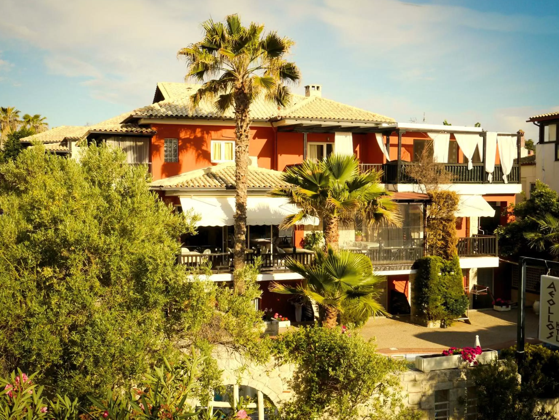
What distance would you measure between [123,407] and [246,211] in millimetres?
15116

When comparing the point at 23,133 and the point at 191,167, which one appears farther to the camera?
the point at 23,133

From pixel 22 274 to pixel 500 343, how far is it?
1911cm

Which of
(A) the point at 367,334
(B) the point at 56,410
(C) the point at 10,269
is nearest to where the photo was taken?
(B) the point at 56,410

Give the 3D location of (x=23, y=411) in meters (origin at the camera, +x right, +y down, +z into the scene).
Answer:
(-4.97, 3.91, 10.62)

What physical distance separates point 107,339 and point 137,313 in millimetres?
969

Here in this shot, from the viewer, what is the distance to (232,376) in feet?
51.2

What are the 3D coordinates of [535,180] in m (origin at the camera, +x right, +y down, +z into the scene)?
(16.39, -1.89, 35.33)

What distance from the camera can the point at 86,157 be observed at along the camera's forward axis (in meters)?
16.8

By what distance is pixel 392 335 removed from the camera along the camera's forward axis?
24.7 metres

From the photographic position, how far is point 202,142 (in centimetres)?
2875

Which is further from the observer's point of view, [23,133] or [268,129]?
[23,133]

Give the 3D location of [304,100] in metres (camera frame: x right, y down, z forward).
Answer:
(1.45, -6.22, 31.40)

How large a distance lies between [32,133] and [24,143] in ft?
32.6

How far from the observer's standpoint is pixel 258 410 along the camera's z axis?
15.1 meters

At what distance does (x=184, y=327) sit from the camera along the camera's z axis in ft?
44.1

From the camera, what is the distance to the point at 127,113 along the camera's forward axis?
33727 millimetres

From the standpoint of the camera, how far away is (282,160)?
29.8 metres

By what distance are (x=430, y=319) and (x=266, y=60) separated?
14.3 m

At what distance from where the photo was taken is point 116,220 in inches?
565

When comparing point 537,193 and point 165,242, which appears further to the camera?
point 537,193

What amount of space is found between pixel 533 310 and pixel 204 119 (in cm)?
2025

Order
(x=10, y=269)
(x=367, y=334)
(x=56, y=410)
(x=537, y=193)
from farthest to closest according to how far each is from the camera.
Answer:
(x=537, y=193) > (x=367, y=334) > (x=10, y=269) > (x=56, y=410)
